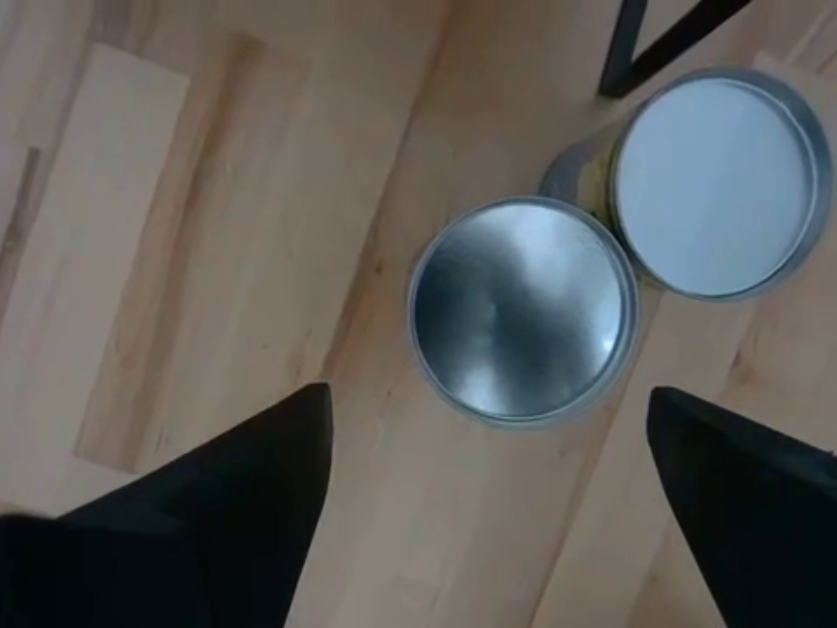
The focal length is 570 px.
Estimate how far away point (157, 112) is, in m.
0.240
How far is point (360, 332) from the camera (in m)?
0.257
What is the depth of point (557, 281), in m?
0.167
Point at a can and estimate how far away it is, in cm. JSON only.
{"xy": [703, 175], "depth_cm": 16.6}
